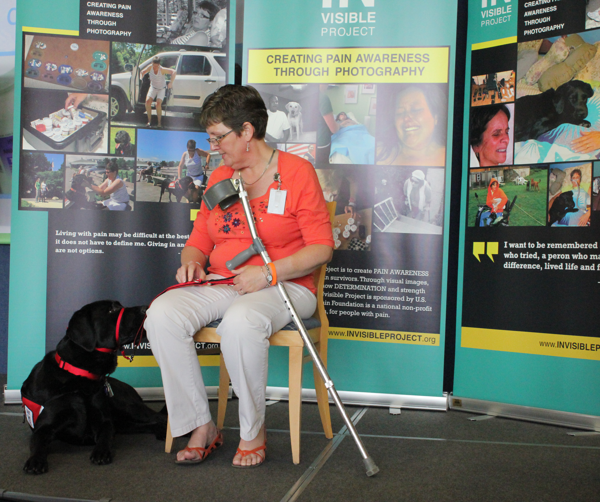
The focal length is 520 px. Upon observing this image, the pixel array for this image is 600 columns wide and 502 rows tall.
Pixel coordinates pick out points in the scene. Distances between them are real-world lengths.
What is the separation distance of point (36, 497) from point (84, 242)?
1434mm

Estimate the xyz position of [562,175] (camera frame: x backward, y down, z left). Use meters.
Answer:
(-2.52, -0.37, -1.27)

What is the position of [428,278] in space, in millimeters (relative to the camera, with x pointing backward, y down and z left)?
(-2713, 145, -673)

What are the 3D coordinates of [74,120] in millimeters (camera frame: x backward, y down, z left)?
(-2666, -669, 1161)

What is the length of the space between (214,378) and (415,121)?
1726mm

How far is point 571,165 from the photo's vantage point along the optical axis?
8.19 ft

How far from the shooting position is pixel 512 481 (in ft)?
5.69

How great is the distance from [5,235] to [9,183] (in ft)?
1.16

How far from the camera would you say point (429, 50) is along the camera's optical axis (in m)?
2.70

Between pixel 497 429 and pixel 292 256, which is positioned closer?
pixel 292 256

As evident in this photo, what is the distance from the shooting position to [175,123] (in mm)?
2717

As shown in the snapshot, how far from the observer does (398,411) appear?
266 centimetres

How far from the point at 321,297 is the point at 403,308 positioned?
743 mm

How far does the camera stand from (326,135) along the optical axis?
278cm

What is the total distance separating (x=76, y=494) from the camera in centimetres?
156

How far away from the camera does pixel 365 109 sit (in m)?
2.75

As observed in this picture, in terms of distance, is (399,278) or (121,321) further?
(399,278)

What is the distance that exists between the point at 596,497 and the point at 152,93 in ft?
8.41

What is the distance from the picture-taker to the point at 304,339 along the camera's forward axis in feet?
5.93

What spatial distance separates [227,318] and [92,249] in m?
1.29
